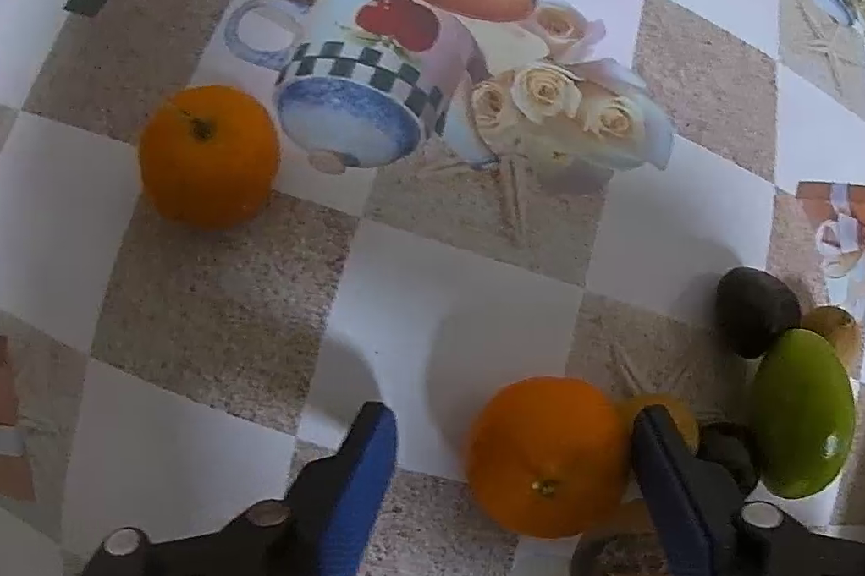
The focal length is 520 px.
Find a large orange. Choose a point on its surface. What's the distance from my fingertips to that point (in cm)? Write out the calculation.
Where the fingertips would meet: at (508, 410), depth: about 13.1 cm
Large orange: at (549, 449), depth: about 10.8 cm
Ahead = object depth - fingertip depth = 10.8 - 13.1 = -2.3 cm
Right of the fingertips: about 0.9 cm
Down from the fingertips: about 0.3 cm
Distance = sqrt(ahead^2 + right^2 + down^2) = sqrt((-2.3)^2 + 0.9^2 + 0.3^2) = 2.5 cm
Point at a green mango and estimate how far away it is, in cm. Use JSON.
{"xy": [803, 414], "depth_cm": 13.0}
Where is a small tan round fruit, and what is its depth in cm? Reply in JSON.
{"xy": [831, 323], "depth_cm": 15.5}
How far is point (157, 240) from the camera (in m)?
0.12
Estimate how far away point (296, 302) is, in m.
0.13
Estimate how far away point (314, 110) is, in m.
0.14
